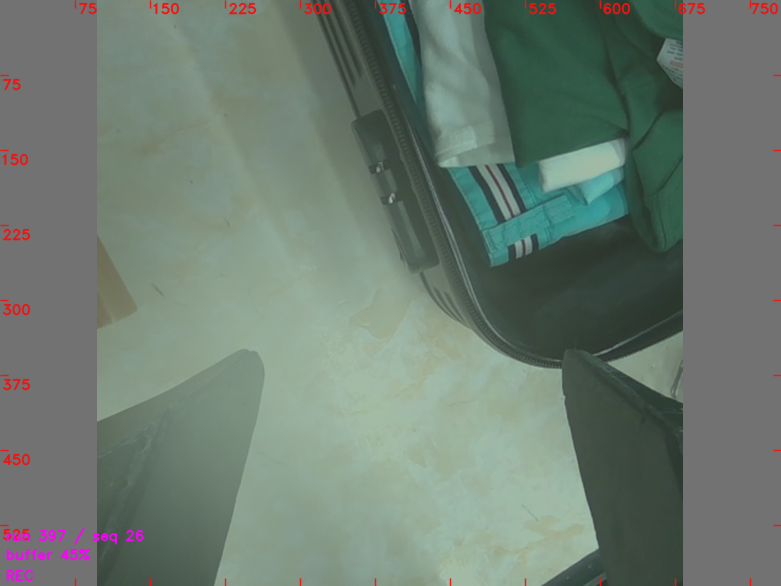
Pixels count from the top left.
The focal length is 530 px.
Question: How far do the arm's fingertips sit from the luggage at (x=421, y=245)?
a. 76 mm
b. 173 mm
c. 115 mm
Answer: c

